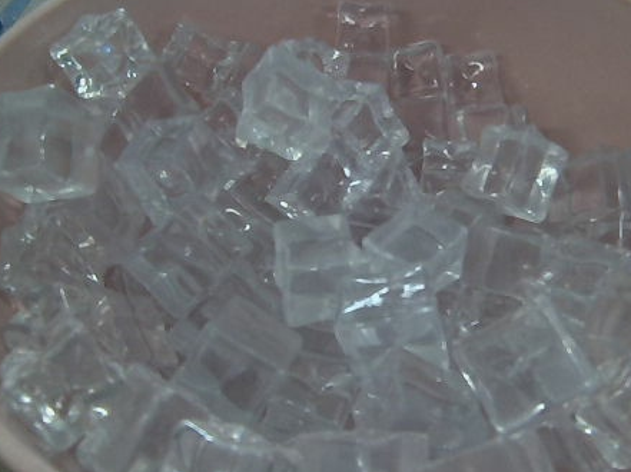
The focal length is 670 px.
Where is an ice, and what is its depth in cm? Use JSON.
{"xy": [39, 155], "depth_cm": 16.4}
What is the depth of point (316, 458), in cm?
12.9
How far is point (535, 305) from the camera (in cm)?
16.2
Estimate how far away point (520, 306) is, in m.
0.171
